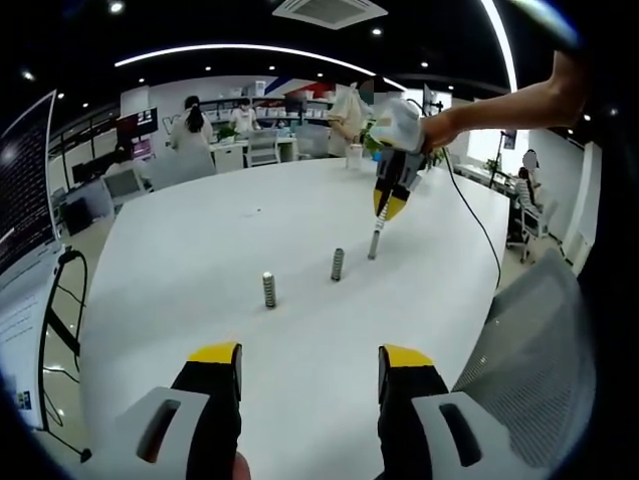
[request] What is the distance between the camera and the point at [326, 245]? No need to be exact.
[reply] 44 cm
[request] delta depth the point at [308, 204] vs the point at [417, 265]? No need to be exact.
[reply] 24 cm
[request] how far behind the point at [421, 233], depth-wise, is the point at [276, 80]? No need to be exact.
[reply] 417 cm
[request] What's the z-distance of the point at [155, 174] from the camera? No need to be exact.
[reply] 90 cm
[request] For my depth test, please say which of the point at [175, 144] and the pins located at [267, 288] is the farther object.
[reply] the point at [175, 144]
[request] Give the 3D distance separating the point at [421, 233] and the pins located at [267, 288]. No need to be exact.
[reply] 42 cm
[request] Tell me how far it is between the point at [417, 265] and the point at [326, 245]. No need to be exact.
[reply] 19 cm
